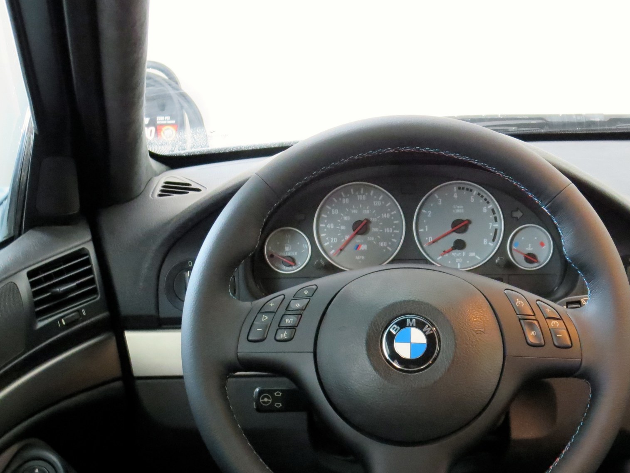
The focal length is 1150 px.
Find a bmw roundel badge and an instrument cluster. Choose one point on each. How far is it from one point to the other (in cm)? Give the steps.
Bmw roundel badge: pixel (410, 344), depth ≈ 94.2 cm
Instrument cluster: pixel (411, 227), depth ≈ 117.2 cm
Offset across the image ≈ 11.3 cm
Depth offset = 117.2 − 94.2 = 23.0 cm
Total distance = √(offset across the image² + depth offset²) = √(11.3² + 23.0²) = 25.6 cm
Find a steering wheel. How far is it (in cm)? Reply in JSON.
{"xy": [410, 352], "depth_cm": 94.2}
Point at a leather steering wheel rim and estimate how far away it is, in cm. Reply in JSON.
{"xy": [587, 322], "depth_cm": 98.2}
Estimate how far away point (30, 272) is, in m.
1.080
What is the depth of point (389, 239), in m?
1.170
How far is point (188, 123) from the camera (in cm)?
133.5
